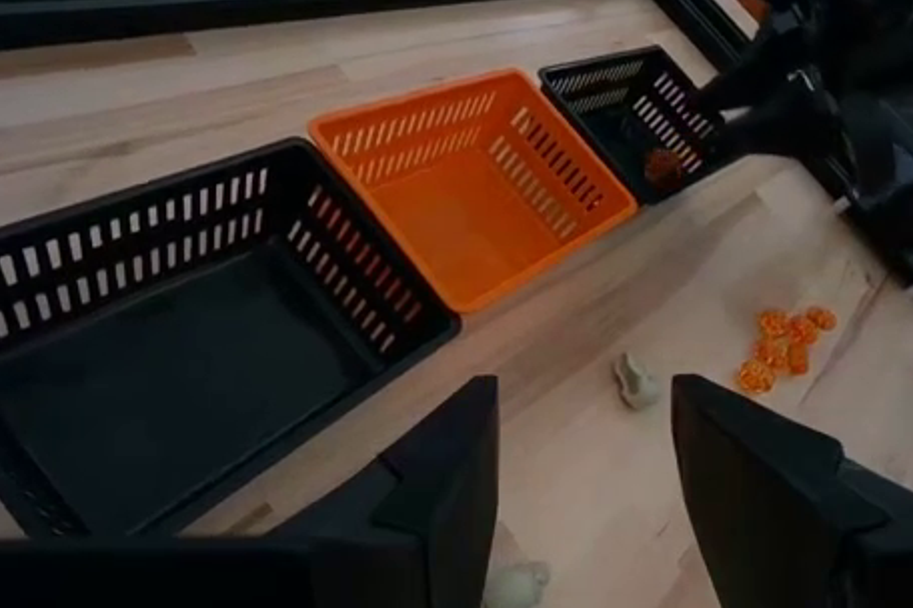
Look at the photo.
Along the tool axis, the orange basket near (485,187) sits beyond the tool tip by 31 cm.
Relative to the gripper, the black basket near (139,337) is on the left.
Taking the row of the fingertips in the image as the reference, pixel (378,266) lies above it.
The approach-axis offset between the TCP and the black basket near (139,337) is 14 cm.
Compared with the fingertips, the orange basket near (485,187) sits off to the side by 4 cm left.
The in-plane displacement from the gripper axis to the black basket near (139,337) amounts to 17 cm left and 5 cm down.
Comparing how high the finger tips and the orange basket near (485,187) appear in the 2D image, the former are lower.
